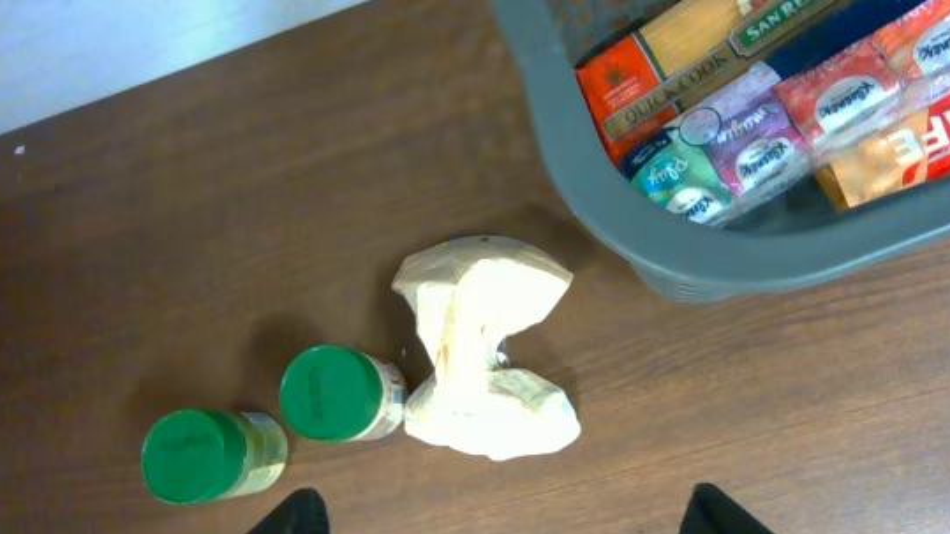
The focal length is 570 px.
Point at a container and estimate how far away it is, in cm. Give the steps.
Position in the image: (214, 452)
Edges: (214, 411), (214, 499)
Apparent size = 499 - 411 = 88 px
Real size ≈ 6.1 cm
Distance from the camera = focal length · real size / apparent size = 570 · 6.1 / 88 = 39.5 cm
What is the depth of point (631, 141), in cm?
42.4
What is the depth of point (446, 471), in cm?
45.3
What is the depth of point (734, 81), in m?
0.372
